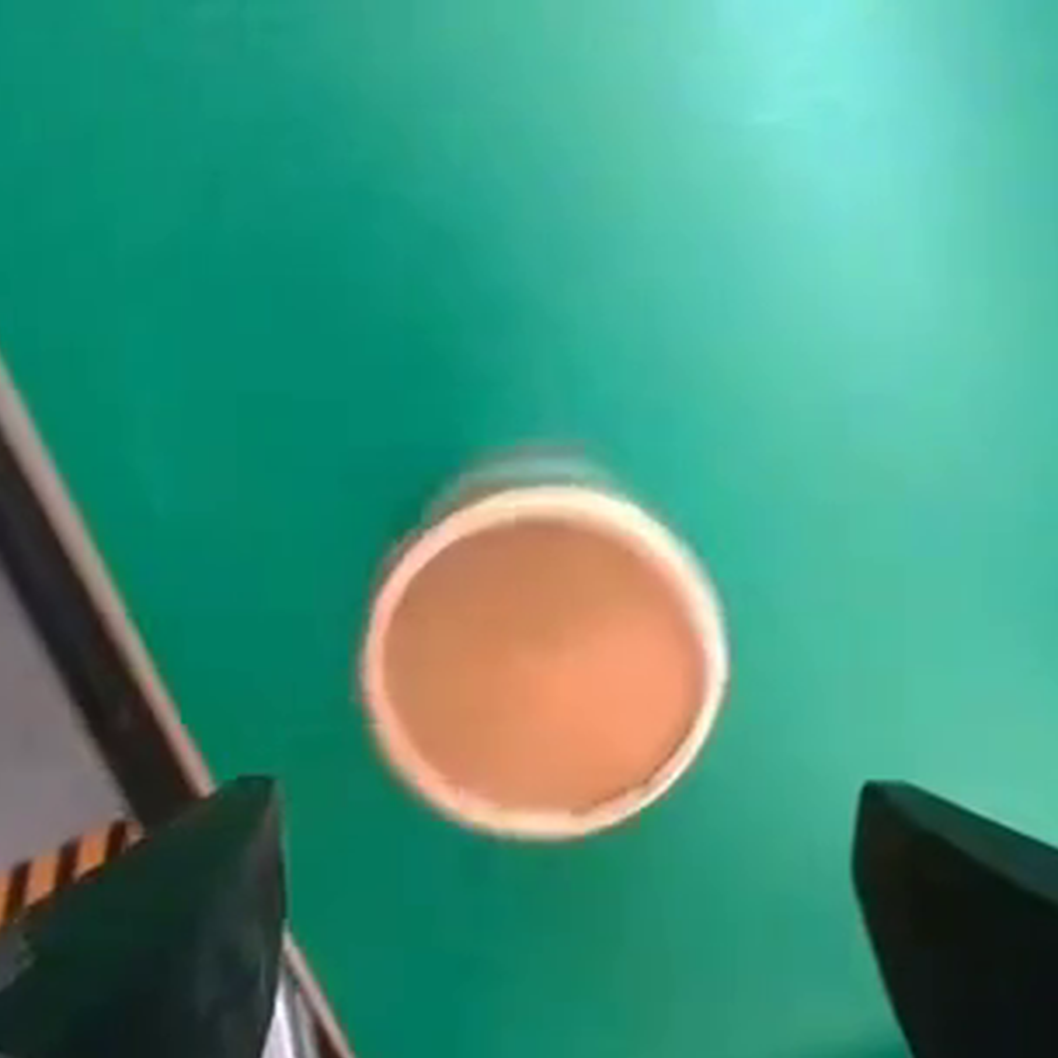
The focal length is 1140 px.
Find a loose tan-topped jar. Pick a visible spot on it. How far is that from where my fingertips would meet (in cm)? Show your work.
Where the fingertips would meet: pixel (577, 828), depth ≈ 10.9 cm
Loose tan-topped jar: pixel (544, 656), depth ≈ 18.6 cm
Forward = object depth − fingertip depth = 18.6 − 10.9 = 7.7 cm
Right of the fingertips ≈ 0.2 cm
Down from the fingertips ≈ -1.5 cm
Distance = √(forward² + right² + down²) = √(7.7² + 0.2² + (-1.5)²) = 7.8 cm
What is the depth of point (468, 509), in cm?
18.2
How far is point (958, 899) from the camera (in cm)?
8.8
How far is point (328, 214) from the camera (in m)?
0.276
